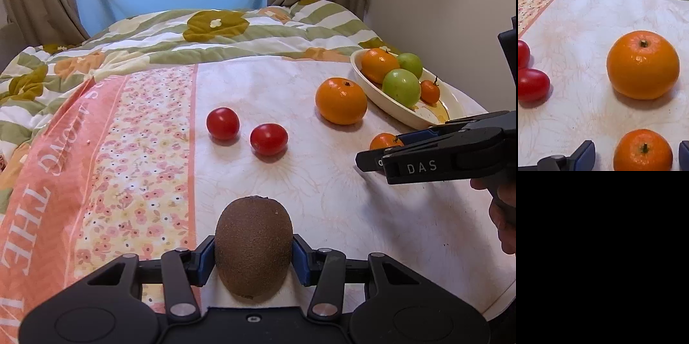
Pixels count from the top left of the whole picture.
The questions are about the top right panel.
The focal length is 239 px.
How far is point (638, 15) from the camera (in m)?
0.266
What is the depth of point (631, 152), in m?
0.140
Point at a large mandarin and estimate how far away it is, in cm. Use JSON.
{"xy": [643, 64], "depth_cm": 17.1}
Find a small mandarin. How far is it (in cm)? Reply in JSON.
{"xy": [643, 159], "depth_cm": 13.7}
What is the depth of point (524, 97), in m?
0.188
